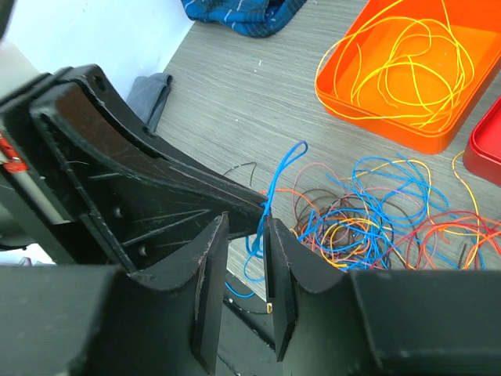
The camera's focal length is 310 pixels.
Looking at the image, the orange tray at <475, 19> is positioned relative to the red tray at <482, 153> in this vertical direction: up.
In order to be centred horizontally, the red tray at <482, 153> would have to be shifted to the left.
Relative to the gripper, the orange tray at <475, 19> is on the right.
